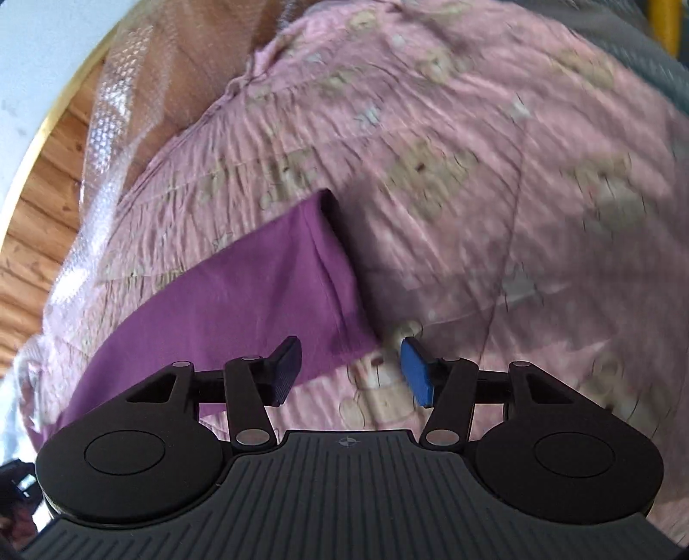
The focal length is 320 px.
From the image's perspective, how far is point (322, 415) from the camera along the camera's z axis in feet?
0.55

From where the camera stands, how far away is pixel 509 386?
0.264 feet

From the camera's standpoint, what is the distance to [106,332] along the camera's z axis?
336 millimetres

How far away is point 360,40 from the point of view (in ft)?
1.03

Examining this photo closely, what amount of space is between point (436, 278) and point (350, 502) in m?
0.14

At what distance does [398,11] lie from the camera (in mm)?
297

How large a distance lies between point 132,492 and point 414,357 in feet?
0.32

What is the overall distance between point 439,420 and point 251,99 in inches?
17.04

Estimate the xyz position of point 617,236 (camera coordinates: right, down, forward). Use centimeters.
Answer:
(13.5, -1.9, 12.2)

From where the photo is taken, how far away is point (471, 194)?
0.570 feet

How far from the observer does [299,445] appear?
0.06 m

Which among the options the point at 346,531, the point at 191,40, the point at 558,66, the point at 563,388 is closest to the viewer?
the point at 346,531

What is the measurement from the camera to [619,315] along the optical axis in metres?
0.11

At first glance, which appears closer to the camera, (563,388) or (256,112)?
(563,388)

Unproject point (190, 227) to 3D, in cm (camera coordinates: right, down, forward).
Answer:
(-16.9, -4.7, 30.5)

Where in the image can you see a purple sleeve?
[241,293]

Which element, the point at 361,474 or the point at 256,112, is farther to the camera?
the point at 256,112

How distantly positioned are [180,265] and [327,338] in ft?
0.67
